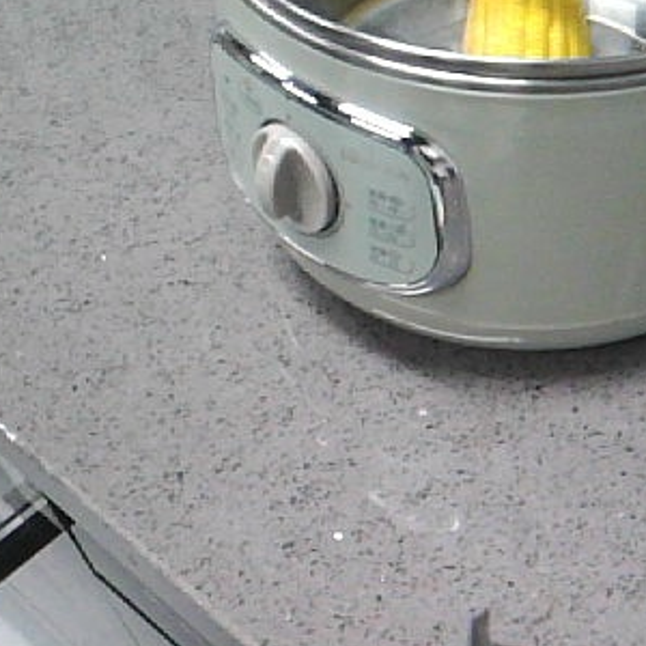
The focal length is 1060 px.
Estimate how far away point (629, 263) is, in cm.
36.5
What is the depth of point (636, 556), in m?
0.373
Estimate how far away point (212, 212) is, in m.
0.484
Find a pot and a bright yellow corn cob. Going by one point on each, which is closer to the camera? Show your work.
Pot: at (500, 203), depth ≈ 34.2 cm
Bright yellow corn cob: at (528, 1), depth ≈ 41.2 cm
Comparison: 34.2 < 41.2
Closer: pot
